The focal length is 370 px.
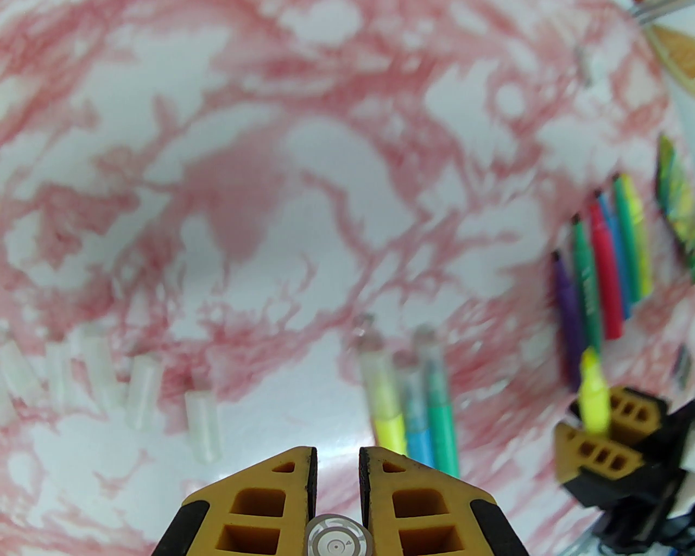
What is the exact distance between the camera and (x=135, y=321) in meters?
0.159

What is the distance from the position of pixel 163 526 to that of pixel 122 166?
205 millimetres

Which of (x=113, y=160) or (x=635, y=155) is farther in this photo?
(x=635, y=155)

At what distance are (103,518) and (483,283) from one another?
0.279m

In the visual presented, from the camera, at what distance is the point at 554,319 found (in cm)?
22.7

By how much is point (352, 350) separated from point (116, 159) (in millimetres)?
157

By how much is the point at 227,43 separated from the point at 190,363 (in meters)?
0.171

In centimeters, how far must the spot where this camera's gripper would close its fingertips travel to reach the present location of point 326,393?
9.4

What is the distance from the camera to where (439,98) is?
0.646 feet

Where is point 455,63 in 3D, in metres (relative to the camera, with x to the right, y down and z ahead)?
(0.078, -0.142, 0.200)

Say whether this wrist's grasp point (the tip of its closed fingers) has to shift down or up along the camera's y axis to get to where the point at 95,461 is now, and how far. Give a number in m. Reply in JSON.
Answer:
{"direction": "down", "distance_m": 0.056}

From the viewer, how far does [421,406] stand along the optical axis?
0.616 feet

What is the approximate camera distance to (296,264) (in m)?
0.179

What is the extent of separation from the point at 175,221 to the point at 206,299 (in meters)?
0.040

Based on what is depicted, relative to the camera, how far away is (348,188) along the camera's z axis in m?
0.184

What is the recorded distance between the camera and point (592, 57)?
22.6 cm

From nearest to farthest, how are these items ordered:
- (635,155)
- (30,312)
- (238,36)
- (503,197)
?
(30,312), (238,36), (503,197), (635,155)

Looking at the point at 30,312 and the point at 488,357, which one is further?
the point at 488,357

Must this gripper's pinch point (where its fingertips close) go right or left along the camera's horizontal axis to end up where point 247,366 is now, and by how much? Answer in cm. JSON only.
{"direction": "left", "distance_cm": 3.9}

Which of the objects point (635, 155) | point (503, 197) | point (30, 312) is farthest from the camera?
point (635, 155)

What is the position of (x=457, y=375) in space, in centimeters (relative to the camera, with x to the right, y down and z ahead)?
(7.2, 5.6, 20.6)

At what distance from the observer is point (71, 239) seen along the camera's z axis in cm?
14.7

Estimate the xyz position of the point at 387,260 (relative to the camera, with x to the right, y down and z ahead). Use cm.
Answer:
(2.7, -1.0, 19.1)

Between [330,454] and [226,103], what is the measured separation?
19.4cm

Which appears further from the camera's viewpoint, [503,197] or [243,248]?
[503,197]

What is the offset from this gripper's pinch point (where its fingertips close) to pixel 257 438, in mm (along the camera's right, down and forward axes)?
(-36, 37, 84)

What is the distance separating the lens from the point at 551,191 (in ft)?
0.732
